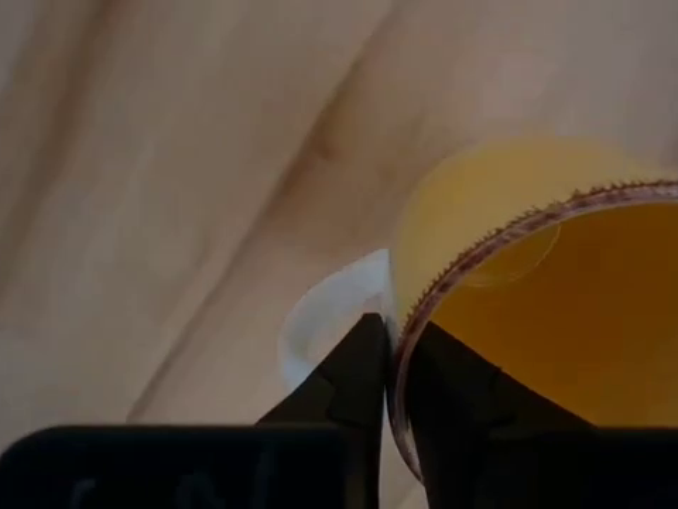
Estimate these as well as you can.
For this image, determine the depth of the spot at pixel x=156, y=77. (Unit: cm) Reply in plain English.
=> About 15.3 centimetres.
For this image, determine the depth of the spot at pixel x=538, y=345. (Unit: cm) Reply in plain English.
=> About 14.8 centimetres.
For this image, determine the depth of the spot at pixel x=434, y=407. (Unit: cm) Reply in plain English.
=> About 7.6 centimetres.
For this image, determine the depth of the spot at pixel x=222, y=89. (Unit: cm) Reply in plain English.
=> About 15.6 centimetres.
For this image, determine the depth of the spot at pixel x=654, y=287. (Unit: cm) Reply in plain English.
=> About 12.4 centimetres.
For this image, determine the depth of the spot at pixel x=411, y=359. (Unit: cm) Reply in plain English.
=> About 8.7 centimetres.
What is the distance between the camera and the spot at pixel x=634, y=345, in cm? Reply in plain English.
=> The depth is 12.7 centimetres.
